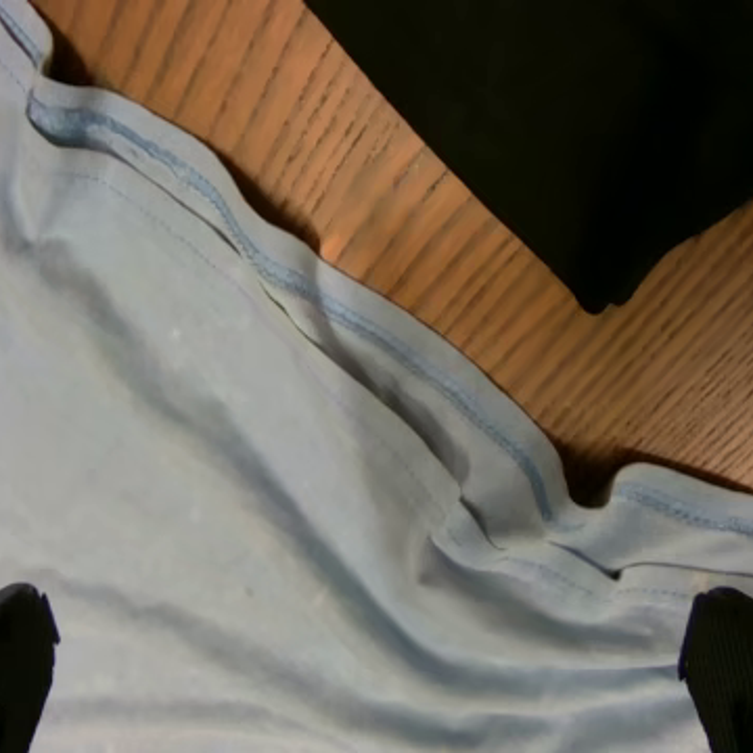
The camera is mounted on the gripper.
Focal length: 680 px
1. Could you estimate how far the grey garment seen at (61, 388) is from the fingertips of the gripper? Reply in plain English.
The distance separating the grey garment seen at (61, 388) from the fingertips is 18.4 cm.
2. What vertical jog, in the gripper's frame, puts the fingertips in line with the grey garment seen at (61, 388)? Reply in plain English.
The TCP, moving up or down in the end effector's frame to center on the grey garment seen at (61, 388), needs to go 3.3 cm down.
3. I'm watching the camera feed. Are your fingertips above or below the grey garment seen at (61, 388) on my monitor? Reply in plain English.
In the image, the fingertips are below the grey garment seen at (61, 388).
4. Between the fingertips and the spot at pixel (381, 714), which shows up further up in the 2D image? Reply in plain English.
The fingertips are further up in the 2D image.
